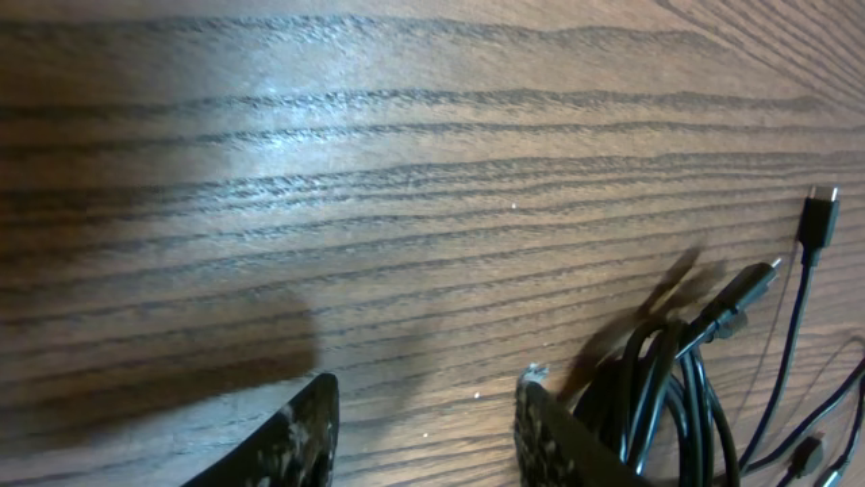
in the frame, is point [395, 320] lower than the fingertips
No.
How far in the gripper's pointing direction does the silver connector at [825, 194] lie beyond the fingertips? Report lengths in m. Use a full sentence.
For the fingertips to be even with the silver connector at [825, 194], the arm must advance 0.143 m.
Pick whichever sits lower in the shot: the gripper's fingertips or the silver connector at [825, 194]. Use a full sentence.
In the shot, the gripper's fingertips appear lower than the silver connector at [825, 194].
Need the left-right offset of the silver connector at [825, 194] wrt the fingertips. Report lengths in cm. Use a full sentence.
The side-to-side move that centers the gripper on the silver connector at [825, 194] is 20.2 cm right.
